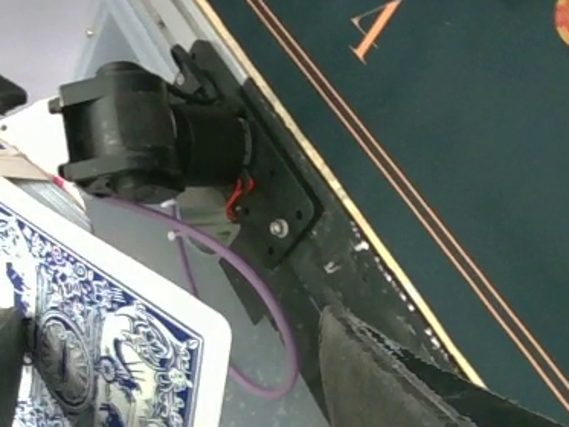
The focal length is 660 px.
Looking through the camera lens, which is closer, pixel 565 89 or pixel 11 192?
pixel 11 192

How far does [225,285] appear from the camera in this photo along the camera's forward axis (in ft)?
1.80

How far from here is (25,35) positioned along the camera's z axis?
69.2 cm

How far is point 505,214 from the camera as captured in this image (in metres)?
0.38

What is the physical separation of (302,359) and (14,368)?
0.38 meters

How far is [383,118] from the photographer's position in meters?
0.43

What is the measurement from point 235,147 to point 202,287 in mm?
141

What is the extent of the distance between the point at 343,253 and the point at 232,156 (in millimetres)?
112

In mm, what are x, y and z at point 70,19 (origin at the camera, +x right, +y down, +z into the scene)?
(-234, -213, 706)

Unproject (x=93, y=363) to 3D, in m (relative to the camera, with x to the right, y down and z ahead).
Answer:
(-0.036, 0.029, 0.121)

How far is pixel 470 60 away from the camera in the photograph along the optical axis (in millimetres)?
386

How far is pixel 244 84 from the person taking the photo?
0.53 metres

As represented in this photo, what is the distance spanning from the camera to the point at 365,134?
17.41 inches

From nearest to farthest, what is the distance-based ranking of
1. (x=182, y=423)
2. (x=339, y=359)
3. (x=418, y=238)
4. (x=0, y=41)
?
(x=182, y=423)
(x=339, y=359)
(x=418, y=238)
(x=0, y=41)

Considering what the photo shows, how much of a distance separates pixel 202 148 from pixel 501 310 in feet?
0.73

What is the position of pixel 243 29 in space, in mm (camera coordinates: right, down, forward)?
(-34, -144, 529)

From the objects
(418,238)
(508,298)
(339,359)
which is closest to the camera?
(339,359)

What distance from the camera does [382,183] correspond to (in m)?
0.43

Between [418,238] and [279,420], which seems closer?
[418,238]

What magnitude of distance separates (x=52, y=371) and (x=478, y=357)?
30.4cm

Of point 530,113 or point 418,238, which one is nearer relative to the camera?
point 530,113

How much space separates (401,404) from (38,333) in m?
0.07

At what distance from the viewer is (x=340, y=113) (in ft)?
1.50
